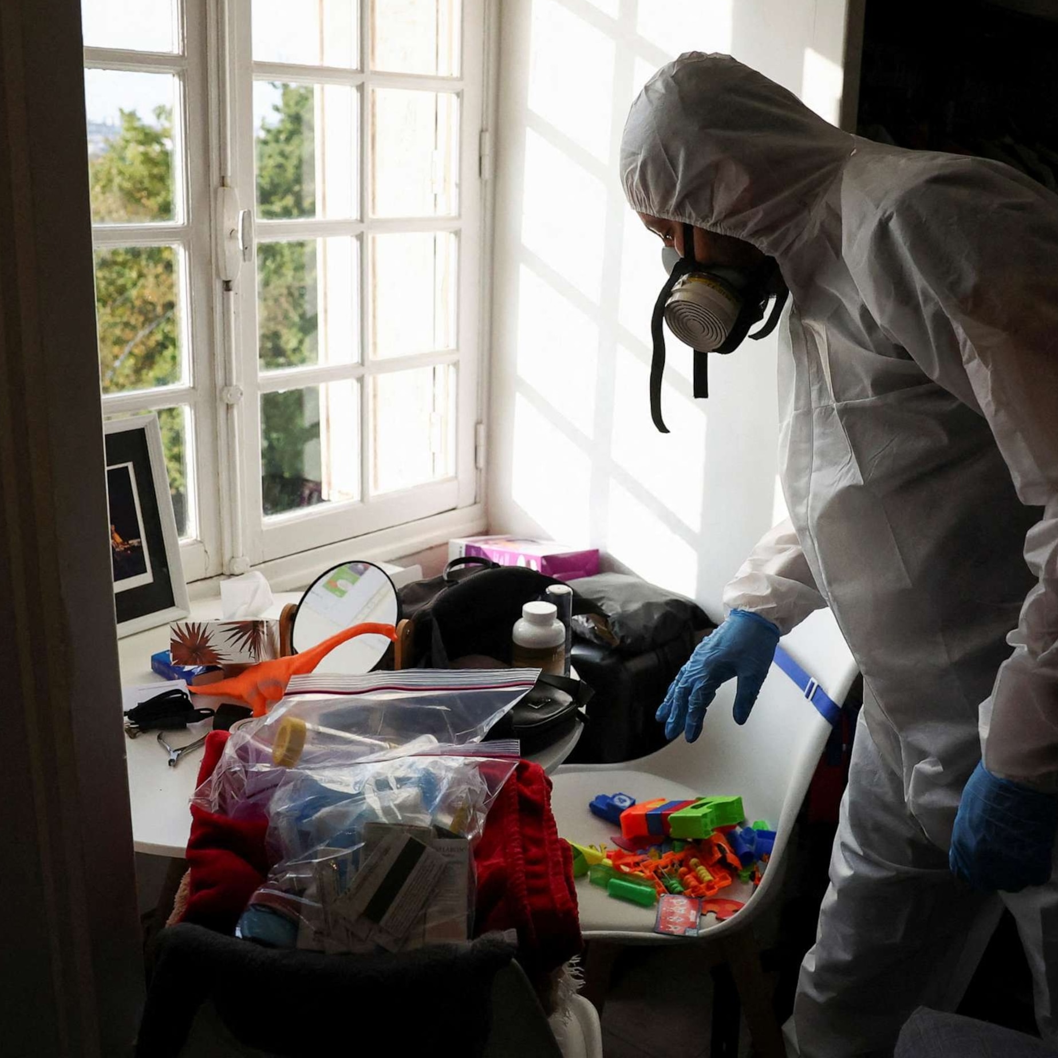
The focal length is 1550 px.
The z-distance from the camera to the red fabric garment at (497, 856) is 1.30 m.
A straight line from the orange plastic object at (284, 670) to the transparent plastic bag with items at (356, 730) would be 0.33 m long.
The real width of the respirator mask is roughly 0.13 m.
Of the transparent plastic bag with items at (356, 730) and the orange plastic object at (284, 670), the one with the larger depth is the orange plastic object.
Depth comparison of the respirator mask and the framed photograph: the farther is the framed photograph.
